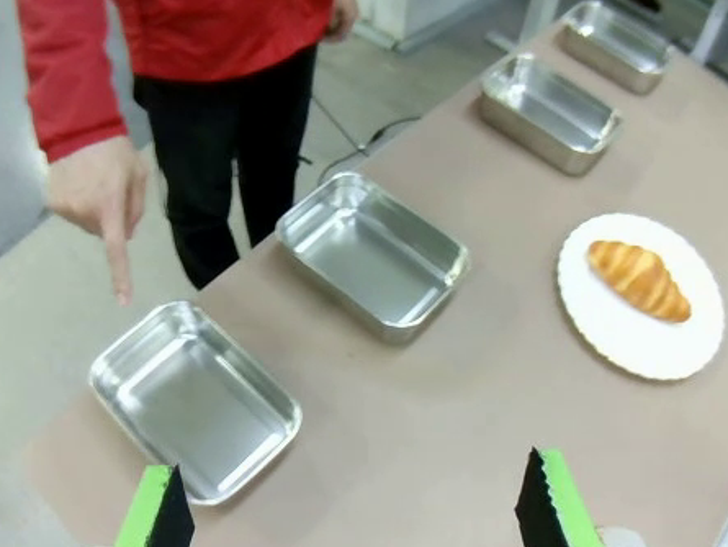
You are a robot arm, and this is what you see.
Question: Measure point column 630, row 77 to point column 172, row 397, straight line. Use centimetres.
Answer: about 81.4 centimetres

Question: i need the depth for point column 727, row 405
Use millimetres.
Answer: about 587 millimetres

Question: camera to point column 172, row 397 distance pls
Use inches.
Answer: about 21.7 inches

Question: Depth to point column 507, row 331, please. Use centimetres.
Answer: about 61.9 centimetres

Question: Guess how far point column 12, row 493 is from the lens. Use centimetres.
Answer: about 126.2 centimetres

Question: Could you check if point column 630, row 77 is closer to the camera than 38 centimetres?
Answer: no

